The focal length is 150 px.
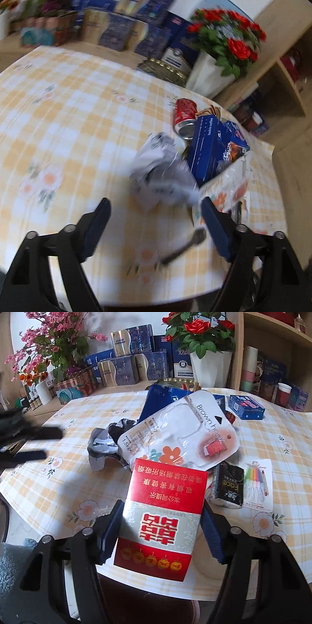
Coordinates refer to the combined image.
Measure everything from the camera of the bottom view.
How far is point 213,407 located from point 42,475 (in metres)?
0.38

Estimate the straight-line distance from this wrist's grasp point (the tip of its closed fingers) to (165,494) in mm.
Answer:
34

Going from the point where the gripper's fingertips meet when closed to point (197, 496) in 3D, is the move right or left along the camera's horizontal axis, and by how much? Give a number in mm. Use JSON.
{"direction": "right", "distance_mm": 22}

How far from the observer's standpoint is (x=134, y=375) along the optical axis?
26.24 inches

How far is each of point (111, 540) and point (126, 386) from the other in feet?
2.54

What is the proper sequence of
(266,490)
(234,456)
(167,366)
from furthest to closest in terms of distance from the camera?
1. (167,366)
2. (234,456)
3. (266,490)

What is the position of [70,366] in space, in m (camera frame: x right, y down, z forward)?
(-0.605, -0.703, 0.723)

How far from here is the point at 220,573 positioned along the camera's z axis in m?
0.13

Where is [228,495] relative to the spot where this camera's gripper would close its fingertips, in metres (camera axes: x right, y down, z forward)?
(0.091, 0.003, 0.049)

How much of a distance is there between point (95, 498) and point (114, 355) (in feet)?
2.80

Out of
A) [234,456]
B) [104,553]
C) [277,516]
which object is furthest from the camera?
[234,456]

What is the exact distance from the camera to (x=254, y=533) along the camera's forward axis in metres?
0.15

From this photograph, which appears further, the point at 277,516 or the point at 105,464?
the point at 105,464

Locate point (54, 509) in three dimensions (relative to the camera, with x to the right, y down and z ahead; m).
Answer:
(-0.185, 0.075, 0.215)

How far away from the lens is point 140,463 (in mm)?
106

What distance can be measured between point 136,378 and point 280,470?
2.501ft

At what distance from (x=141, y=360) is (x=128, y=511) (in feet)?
2.58

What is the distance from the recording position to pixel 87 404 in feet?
1.68

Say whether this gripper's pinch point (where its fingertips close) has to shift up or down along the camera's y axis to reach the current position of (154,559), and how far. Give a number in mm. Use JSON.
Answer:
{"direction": "down", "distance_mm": 28}

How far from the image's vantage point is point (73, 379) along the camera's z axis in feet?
1.88

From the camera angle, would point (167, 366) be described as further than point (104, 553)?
Yes

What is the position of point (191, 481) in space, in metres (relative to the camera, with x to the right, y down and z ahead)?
(0.024, 0.010, 0.101)

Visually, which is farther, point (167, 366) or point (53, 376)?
point (53, 376)

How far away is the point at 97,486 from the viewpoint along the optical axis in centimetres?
24.0

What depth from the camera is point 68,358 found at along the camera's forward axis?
66.7 cm

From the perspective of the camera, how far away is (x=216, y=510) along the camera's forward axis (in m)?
0.19

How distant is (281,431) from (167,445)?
343 mm
